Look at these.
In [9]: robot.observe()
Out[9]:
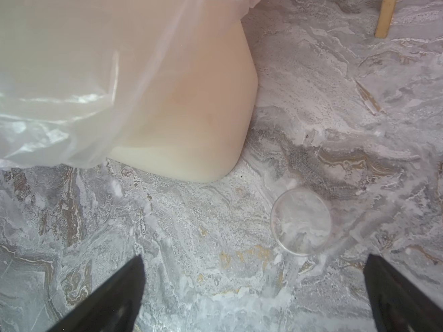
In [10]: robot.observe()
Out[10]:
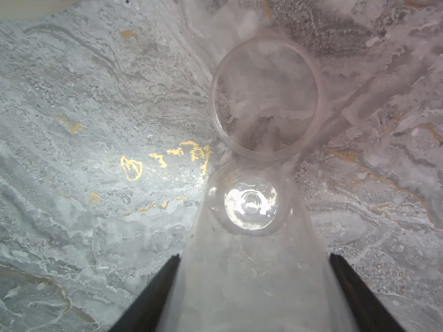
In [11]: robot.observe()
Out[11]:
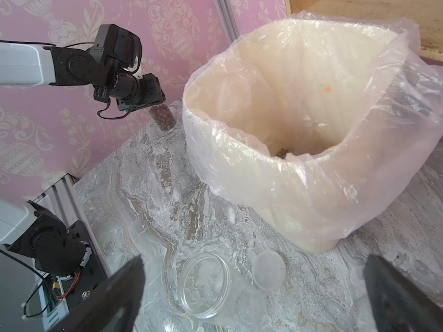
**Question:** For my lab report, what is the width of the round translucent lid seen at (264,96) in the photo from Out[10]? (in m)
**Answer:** 0.071

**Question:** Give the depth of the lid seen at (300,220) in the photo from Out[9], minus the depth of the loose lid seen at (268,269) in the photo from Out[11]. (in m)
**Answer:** -0.123

